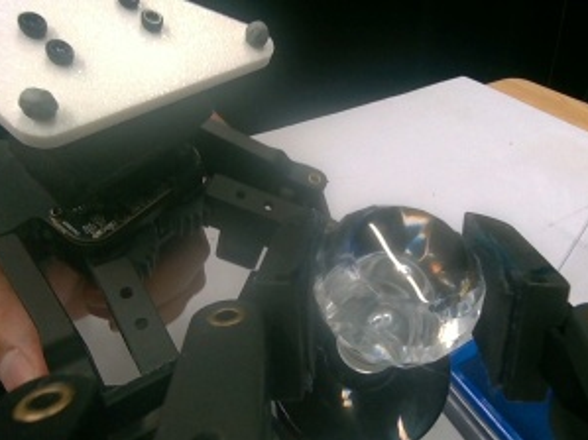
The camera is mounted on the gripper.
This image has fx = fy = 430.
**Please work out how wide the faceted crystal knob is.
A: 20 millimeters
B: 35 millimeters**
B

